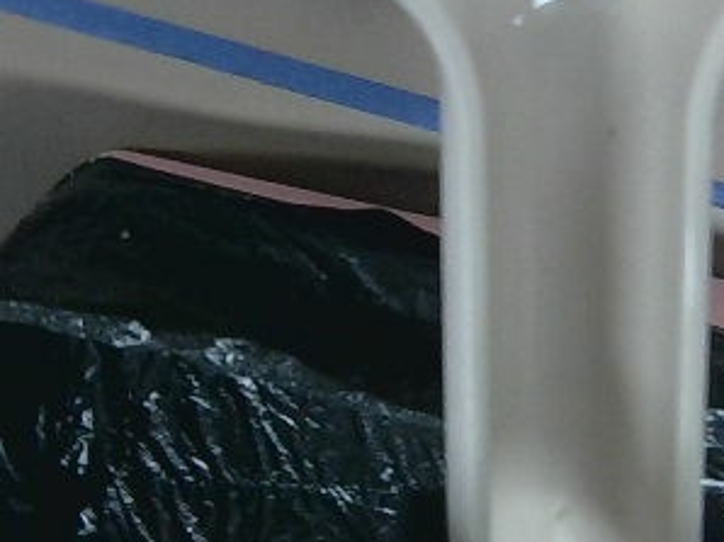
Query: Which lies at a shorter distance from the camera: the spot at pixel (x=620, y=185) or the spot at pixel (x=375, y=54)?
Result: spot at pixel (x=620, y=185)
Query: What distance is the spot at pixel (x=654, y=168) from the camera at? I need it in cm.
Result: 12.5
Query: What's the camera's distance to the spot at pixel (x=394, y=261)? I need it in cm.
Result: 28.1
